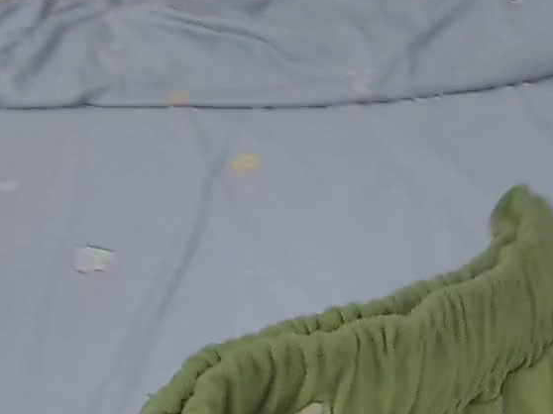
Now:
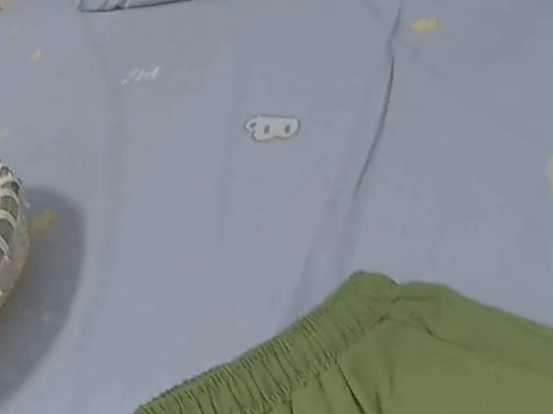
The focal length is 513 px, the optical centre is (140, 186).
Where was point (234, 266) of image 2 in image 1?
[40, 394]
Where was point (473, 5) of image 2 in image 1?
[293, 143]
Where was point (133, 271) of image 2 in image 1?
out of view
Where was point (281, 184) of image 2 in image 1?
[91, 319]
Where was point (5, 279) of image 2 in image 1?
out of view
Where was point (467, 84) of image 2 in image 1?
[266, 230]
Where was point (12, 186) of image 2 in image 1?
out of view
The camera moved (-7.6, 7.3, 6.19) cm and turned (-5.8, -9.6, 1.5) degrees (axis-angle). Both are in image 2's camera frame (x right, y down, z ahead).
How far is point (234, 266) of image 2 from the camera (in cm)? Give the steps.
In image 1: (40, 394)
Lens distortion: too large to triangulate
Depth by eye ~ 36.1 cm
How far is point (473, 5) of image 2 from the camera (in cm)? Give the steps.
In image 1: (293, 143)
Lens distortion: too large to triangulate
Depth by eye ~ 43.3 cm
